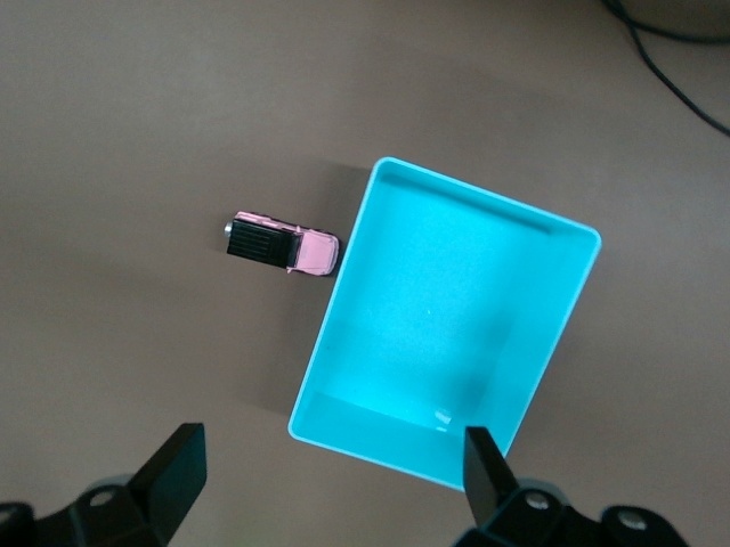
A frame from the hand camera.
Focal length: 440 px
Looking at this photo, would you say the surface at <280, 484> is nearer to the camera than the surface at <260, 122>?
A: No B: Yes
-> A
Give me the depth of the surface at <280, 459>.
A: 0.602m B: 0.134m C: 0.284m
-> A
Estimate how far from the lens the surface at <619, 415> is.
A: 0.297m B: 0.078m C: 0.152m D: 0.581m
-> D
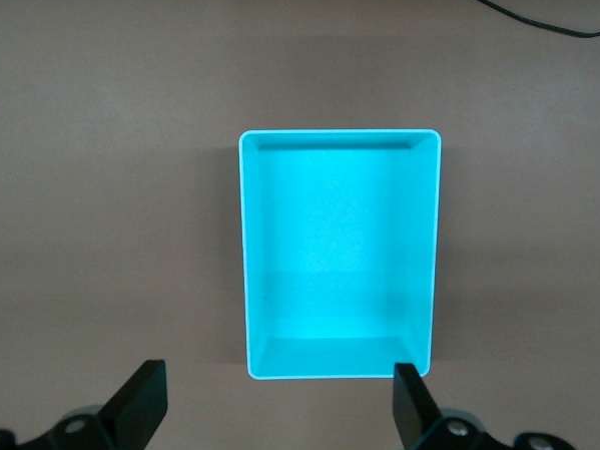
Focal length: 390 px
Looking at this photo, would you say the surface at <426, 144> is nearer to the camera than the surface at <516, 413>?
A: Yes B: No
-> A
Give me the depth of the surface at <292, 358>.
A: 0.542m B: 1.080m
-> A
Estimate how far from the lens the surface at <517, 211> is.
A: 0.565m B: 0.336m C: 0.950m D: 1.597m
-> A
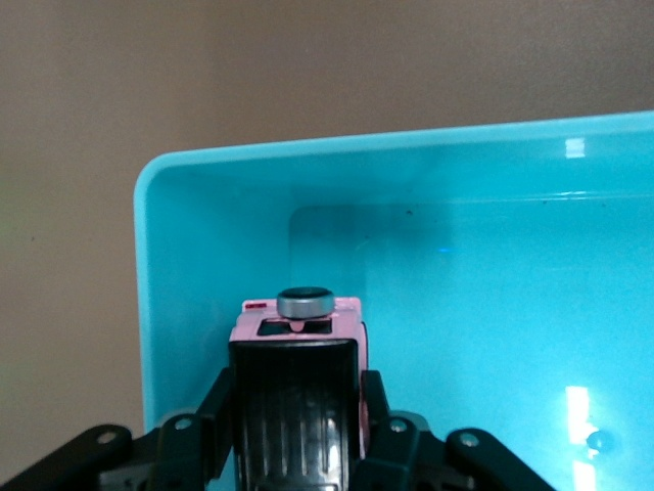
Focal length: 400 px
Looking at this photo, would you say the surface at <421, 392> is nearer to the camera than the surface at <65, 199>?
A: Yes B: No
-> A
Give me the depth of the surface at <416, 284>.
A: 0.106m B: 0.056m C: 0.199m
-> C
Estimate how far from the lens the surface at <186, 141> is.
A: 0.114m B: 0.232m
-> B
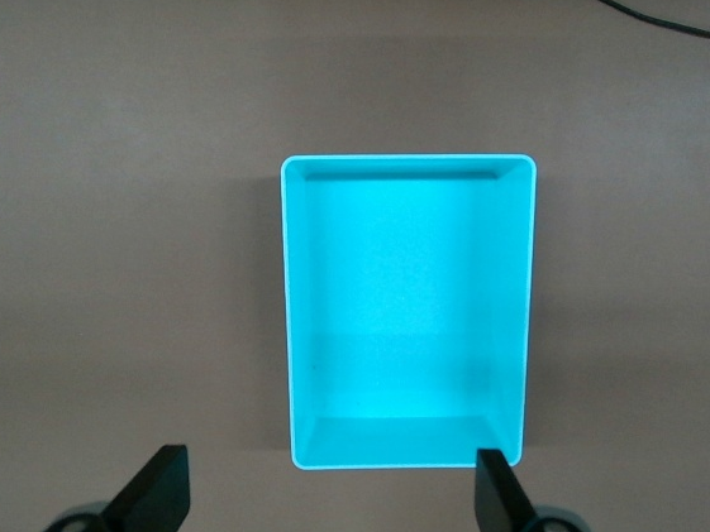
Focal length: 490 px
Give me the depth of the surface at <253, 373>.
A: 0.129m B: 0.594m C: 0.060m D: 0.276m
-> B
Estimate how far from the lens the surface at <375, 52> is.
A: 0.285m B: 1.028m C: 0.541m
-> C
